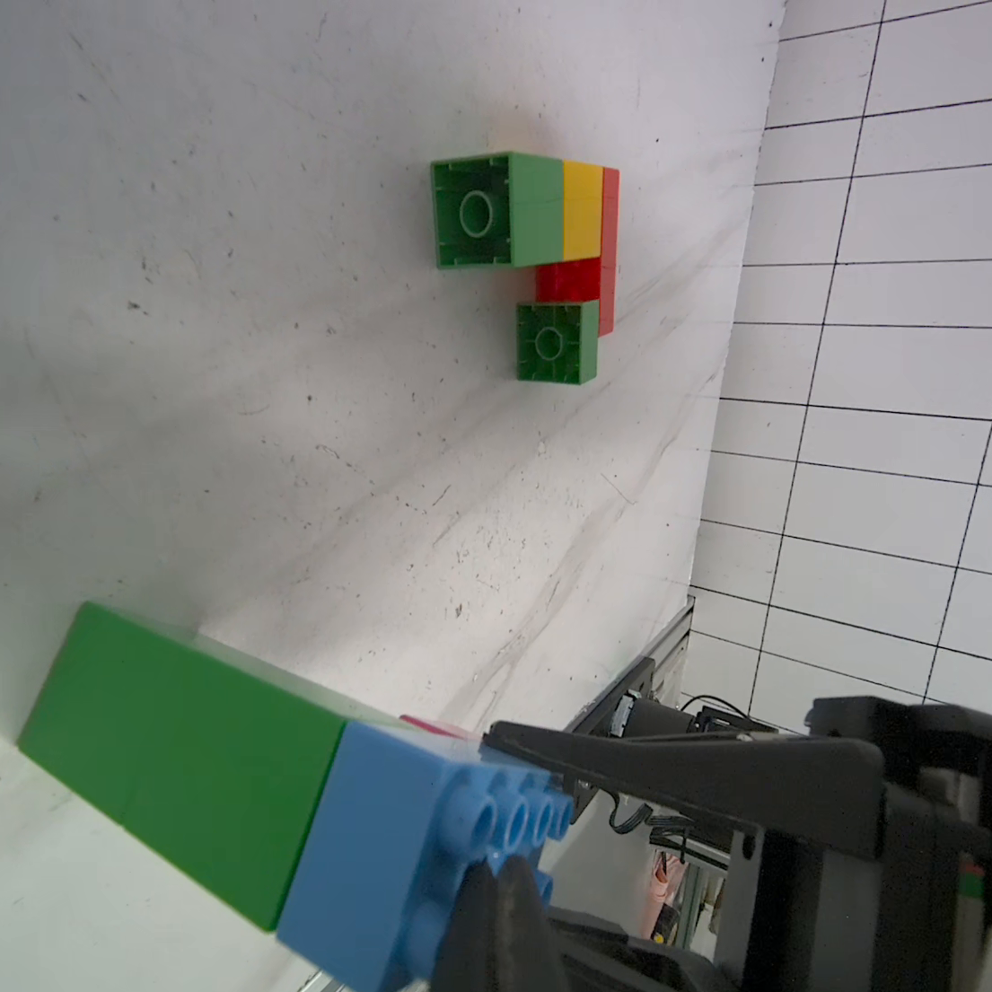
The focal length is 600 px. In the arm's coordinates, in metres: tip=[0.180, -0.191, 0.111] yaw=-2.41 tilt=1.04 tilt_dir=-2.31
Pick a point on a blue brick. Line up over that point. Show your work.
Blue brick: at (382, 869)
Spot straight below the gripper: (114, 689)
Gap right in the picture ≈ -0.011 m, after correcting for the viewing angle (in raw pixels, the point is right of the landing spot)
Gap up in the picture ≈ 0.009 m, after correcting for the viewing angle (in raw pixels, the point is below the landing spot)
Picture right, in the arm's axes = (cos(yaw), sin(yaw)) = (cos(-2.41), sin(-2.41)) = (-0.744, -0.668)
Picture up, in the arm's axes = (-sin(yaw), cos(yaw)) = (0.668, -0.744)
Move = gap right × picture right + gap up × picture up = -0.011 × (-0.744, -0.668) + 0.009 × (0.668, -0.744) = (0.014, 0.001) m
New position = tip + move = (0.180, -0.191) + (0.014, 0.001) = (0.194, -0.190) m
Length of the move = √(0.014² + 0.001²) = 0.014 m
Lined up already (within 0.02 m)? 0.014 < 0.02, so yes
